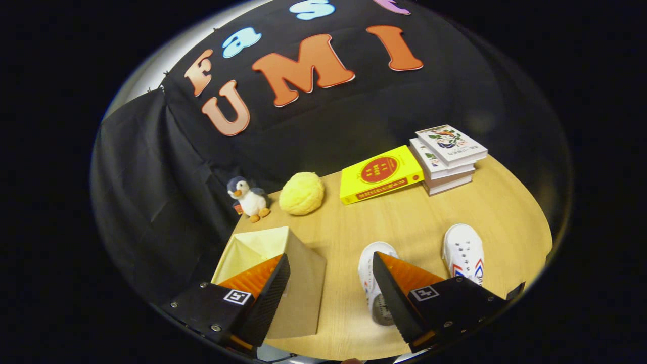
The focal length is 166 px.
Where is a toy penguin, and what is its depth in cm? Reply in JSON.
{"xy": [248, 198], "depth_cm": 64.4}
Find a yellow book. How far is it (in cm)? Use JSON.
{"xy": [380, 174], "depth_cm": 48.7}
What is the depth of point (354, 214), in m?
0.479
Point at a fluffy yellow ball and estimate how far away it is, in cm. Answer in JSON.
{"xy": [301, 193], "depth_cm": 51.0}
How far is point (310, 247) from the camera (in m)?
0.441
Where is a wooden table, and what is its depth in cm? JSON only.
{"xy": [404, 222], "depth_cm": 38.0}
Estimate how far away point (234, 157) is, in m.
0.871
